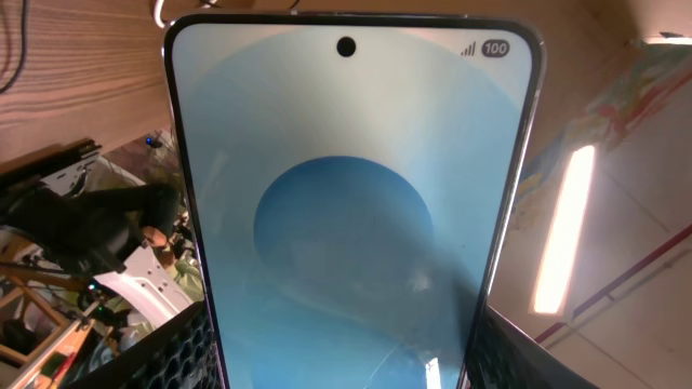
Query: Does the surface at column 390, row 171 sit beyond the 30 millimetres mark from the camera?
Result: Yes
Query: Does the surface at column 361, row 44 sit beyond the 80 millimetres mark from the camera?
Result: No
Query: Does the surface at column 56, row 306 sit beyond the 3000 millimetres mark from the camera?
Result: No
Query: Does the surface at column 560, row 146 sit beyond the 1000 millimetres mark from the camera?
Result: Yes
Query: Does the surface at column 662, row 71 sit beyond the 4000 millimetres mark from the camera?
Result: No
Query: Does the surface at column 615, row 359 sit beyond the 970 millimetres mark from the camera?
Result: Yes
